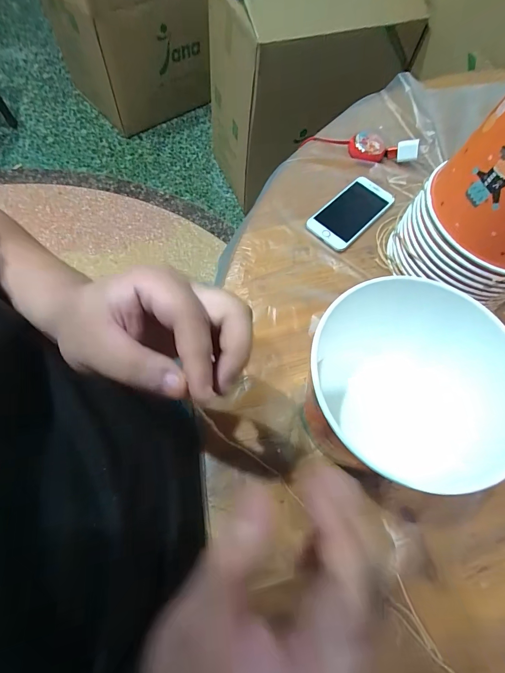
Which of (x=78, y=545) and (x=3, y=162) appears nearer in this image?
(x=78, y=545)

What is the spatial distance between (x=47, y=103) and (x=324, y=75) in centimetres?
131.9

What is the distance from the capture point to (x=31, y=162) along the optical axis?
58.70 inches

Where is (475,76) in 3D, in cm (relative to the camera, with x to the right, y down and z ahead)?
(40.8, -47.7, 61.3)

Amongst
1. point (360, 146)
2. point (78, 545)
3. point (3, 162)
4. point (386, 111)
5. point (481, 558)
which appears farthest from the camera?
point (3, 162)

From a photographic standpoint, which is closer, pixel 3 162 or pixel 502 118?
pixel 502 118

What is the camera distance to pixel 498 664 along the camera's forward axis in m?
0.29

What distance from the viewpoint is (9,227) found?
32.3 centimetres

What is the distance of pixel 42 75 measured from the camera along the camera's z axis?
1.70 metres

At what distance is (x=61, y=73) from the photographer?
172.6 cm

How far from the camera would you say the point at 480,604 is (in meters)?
0.30

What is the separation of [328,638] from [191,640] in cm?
6.0

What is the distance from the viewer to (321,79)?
1446 millimetres

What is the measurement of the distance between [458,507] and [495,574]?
6.1 cm

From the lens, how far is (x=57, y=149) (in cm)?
151.5

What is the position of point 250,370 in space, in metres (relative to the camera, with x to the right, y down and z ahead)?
(-0.002, 0.038, 0.379)

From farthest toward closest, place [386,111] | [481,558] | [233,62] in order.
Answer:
[233,62] > [386,111] > [481,558]

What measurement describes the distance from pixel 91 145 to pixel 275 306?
1609mm

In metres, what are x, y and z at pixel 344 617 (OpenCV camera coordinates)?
(0.038, 0.115, 0.137)

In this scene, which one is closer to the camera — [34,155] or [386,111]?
[386,111]

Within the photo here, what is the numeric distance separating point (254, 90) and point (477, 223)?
36.43 inches

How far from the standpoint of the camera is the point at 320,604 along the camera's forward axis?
5.58 inches

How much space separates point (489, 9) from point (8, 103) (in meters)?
1.98
